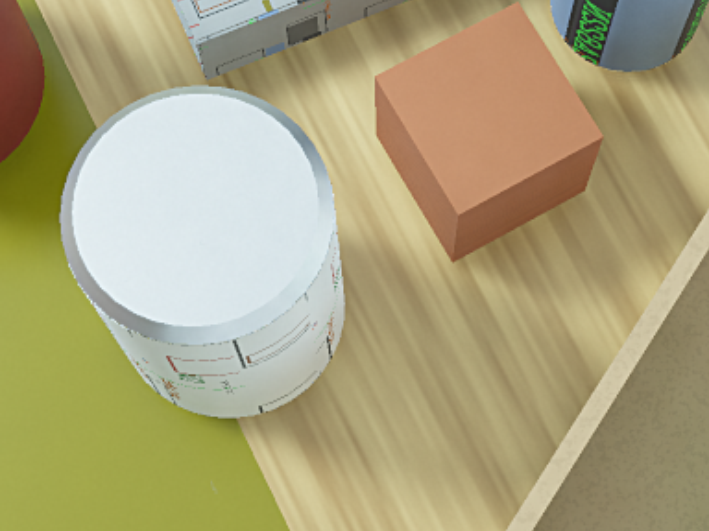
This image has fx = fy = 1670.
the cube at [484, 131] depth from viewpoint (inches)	20
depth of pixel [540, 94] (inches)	21
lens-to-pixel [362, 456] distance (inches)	21
